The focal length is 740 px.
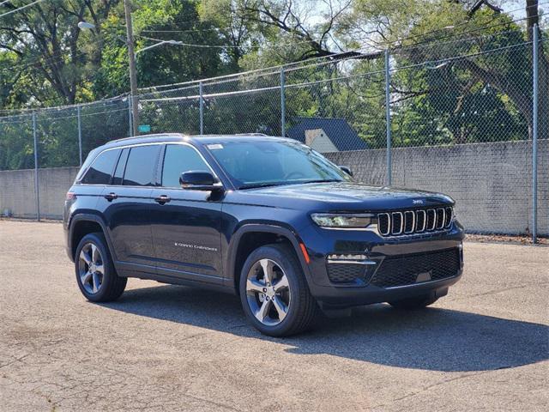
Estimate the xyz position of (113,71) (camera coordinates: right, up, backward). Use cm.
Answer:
(-879, 734, -4072)

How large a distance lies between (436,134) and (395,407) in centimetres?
1047

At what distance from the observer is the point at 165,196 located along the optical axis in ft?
24.1

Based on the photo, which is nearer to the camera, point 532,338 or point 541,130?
point 532,338

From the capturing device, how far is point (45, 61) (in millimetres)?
54031

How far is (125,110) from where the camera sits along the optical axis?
71.8ft

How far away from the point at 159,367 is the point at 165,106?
15.5 m

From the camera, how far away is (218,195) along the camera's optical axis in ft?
22.2

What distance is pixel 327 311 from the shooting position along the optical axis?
5.98m

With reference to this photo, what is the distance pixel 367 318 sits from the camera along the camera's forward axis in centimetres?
685

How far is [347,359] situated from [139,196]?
10.4 ft

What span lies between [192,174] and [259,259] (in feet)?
3.32

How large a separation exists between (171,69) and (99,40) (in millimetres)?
13279

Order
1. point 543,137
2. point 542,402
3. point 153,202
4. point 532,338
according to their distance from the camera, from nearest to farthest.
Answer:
point 542,402, point 532,338, point 153,202, point 543,137

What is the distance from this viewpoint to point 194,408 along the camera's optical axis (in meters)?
4.51

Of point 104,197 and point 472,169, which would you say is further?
point 472,169

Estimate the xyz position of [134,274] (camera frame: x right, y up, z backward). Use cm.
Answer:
(-146, -71, -776)

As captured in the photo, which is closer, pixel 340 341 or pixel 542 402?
pixel 542 402

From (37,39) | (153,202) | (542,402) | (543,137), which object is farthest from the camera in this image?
(37,39)

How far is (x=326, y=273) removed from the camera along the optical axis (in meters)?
5.81

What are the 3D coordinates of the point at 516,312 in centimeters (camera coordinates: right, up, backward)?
(225, -98, -692)

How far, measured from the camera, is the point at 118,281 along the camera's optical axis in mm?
8188

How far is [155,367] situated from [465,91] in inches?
401
